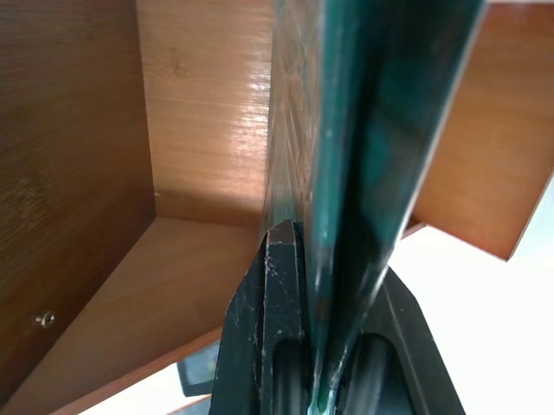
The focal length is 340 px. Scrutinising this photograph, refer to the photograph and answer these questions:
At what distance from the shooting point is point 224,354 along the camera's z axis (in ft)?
0.194

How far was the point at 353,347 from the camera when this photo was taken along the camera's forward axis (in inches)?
2.50

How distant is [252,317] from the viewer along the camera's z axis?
64mm

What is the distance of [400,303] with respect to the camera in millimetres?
67

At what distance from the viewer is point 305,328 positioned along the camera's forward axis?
2.49 inches

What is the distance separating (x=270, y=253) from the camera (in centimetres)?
7.4

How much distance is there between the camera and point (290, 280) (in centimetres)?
6.8

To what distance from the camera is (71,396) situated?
137 millimetres

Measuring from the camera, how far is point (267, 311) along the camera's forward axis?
0.207ft
